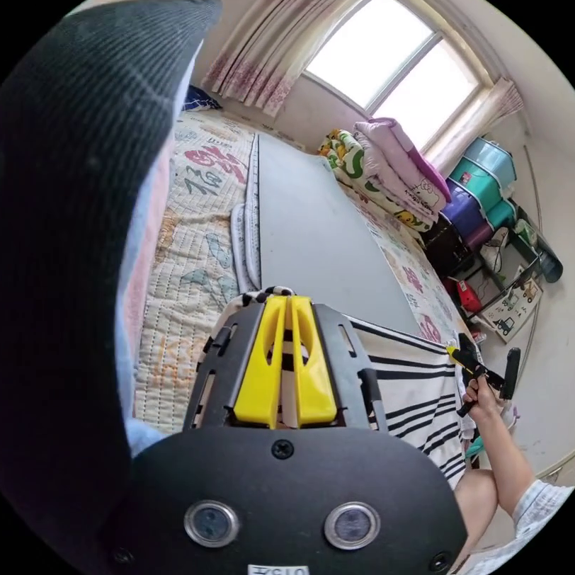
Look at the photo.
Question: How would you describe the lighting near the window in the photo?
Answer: Bright and overexposed daylight.

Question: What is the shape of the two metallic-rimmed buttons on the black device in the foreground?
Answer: The two buttons are circular.

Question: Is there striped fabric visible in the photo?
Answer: Yes, there is white fabric with dark stripes.

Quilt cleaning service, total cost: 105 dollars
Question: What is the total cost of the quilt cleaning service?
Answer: 105 dollars

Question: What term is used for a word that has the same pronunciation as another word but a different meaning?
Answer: Such a word is called a homophone.

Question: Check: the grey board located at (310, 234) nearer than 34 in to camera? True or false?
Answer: true

